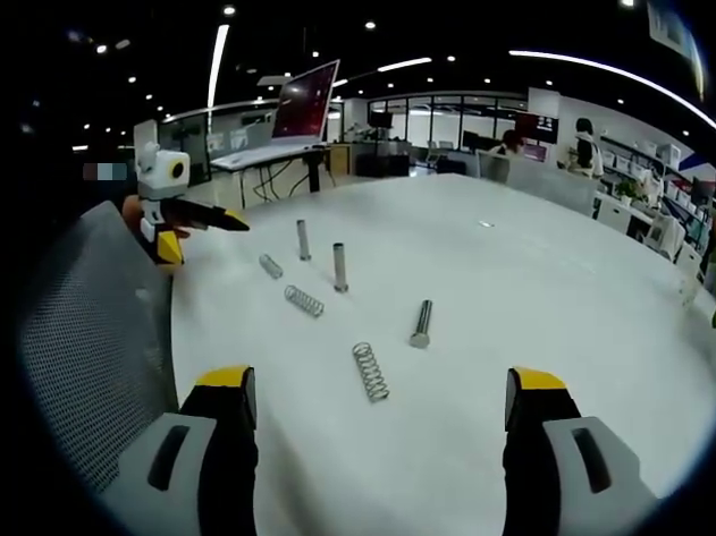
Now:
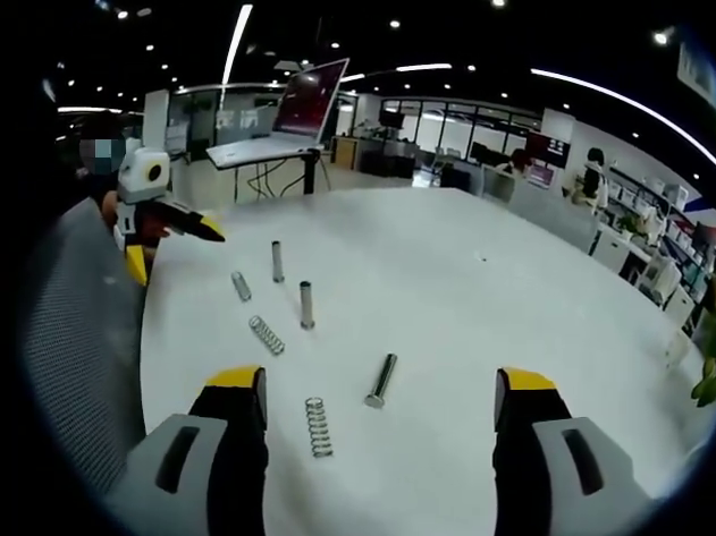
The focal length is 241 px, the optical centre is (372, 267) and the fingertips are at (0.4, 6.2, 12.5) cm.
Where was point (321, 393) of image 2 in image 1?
[367, 340]
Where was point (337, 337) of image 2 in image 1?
[372, 294]
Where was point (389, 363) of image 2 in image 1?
[427, 307]
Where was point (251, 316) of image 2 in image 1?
[286, 287]
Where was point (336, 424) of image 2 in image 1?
[386, 366]
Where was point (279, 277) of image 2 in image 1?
[306, 255]
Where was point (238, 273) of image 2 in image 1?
[266, 256]
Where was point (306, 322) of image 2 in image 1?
[340, 285]
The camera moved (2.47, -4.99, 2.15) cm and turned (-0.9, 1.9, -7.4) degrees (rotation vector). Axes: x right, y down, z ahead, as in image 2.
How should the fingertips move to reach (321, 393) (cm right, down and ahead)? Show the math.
Match in image 1: (367, 340)
Lens distortion: too large to triangulate
Depth: about 19.0 cm
Right of the camera: about -4.6 cm
Down from the camera: about 11.3 cm
From the fingertips = (right, down, depth) - fingertips = (-4.6, 11.3, 19.0) - (0.4, 6.2, 12.5) = (-5.0, 5.1, 6.5) cm
If I closed now, would that point be between the fingertips? no
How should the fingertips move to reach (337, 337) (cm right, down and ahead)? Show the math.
Match in image 1: (372, 294)
Lens distortion: small
With the camera's turn undone = (372, 294) rotated by (0.9, -1.9, 7.4) degrees = (361, 289)
Disparity in y = 289 - 337 = -48 px
Pixels from centre = 289 - 267 = 22 px
Depth = (focal length * move down - pixels from centre * move ahead) / disparity = (241 * (-4.99) - 22 * 2.15) / (-48) = (-1202.59 - 47.3) / (-48) = -1249.89 / (-48) = 26.0 cm
Right of the camera: about -3.9 cm
Down from the camera: about 7.8 cm
From the fingertips = (right, down, depth) - fingertips = (-3.9, 7.8, 26.0) - (0.4, 6.2, 12.5) = (-4.3, 1.6, 13.5) cm
If I closed now, would that point be between the fingertips? no
